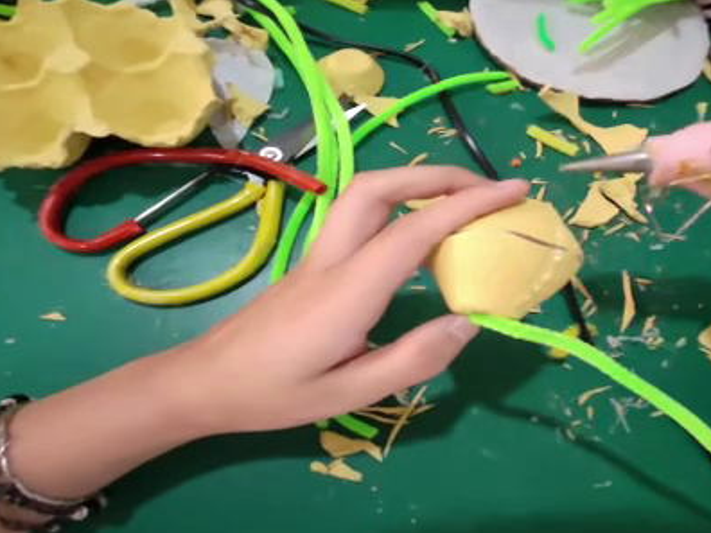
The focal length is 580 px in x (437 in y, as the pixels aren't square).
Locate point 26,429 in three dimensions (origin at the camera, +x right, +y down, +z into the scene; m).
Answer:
(-0.099, 0.066, 0.193)

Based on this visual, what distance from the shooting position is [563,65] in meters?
0.31

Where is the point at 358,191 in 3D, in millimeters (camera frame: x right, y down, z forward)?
(2, -29, 171)

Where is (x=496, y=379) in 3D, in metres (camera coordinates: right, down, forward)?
(0.062, 0.064, 0.247)

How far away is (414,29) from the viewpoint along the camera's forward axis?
0.33 meters

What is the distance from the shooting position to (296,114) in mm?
298

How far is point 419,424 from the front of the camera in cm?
24.1

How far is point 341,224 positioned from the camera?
0.566ft

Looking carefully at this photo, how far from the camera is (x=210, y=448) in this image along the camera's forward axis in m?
0.24

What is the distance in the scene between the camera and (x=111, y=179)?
0.28 metres

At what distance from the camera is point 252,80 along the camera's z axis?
0.30m

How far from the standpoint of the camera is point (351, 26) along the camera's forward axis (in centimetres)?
32.8
